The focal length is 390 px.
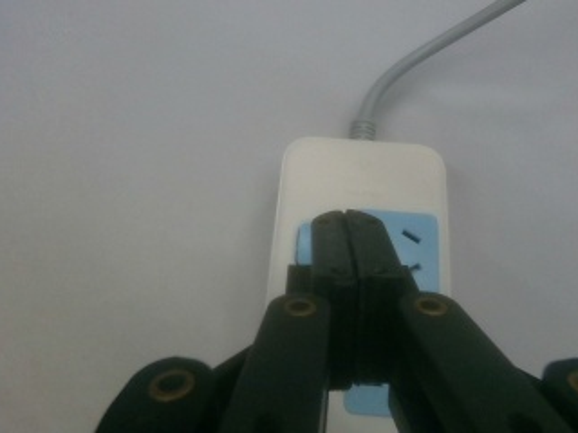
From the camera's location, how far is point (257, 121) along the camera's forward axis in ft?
0.70

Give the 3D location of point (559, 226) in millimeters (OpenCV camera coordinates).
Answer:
(133, 5, 186)

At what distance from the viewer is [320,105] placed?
215 millimetres

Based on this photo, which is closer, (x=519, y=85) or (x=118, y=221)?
(x=118, y=221)

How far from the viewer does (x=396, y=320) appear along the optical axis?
7.1 cm

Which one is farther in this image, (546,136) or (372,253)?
(546,136)

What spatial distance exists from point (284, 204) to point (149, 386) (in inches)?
4.46

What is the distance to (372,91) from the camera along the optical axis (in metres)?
0.20

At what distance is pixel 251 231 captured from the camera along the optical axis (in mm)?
191

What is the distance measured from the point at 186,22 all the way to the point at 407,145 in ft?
0.51

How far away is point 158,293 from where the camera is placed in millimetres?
182

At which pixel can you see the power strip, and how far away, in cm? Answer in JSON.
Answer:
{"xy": [360, 184], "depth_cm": 16.5}

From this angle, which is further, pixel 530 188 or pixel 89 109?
pixel 89 109

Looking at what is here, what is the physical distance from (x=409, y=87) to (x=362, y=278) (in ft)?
0.57

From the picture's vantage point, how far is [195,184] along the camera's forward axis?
0.658 ft

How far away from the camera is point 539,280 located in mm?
177

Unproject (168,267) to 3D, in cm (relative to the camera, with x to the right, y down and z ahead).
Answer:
(-5.6, 2.4, 18.6)

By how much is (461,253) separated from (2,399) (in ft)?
0.69
